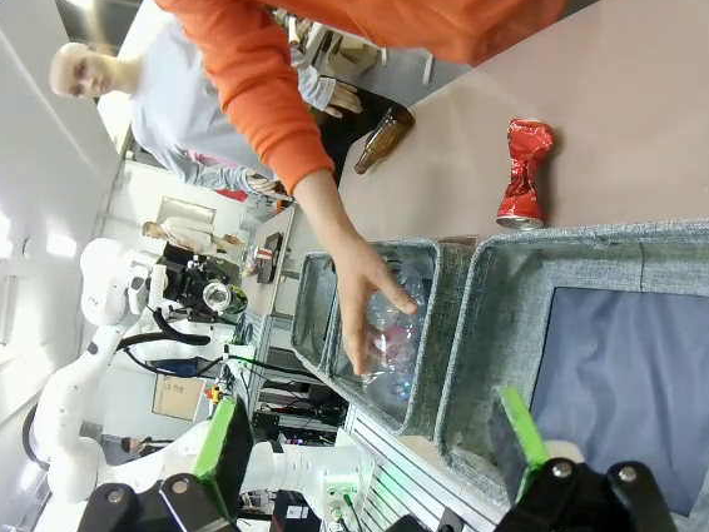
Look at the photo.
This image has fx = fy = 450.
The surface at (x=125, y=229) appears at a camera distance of 467cm.
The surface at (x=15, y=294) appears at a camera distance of 275cm.
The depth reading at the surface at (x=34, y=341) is 314cm.
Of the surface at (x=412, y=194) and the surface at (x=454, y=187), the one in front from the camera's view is the surface at (x=454, y=187).
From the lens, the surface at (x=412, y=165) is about 81cm away.
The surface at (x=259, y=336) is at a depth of 233cm.
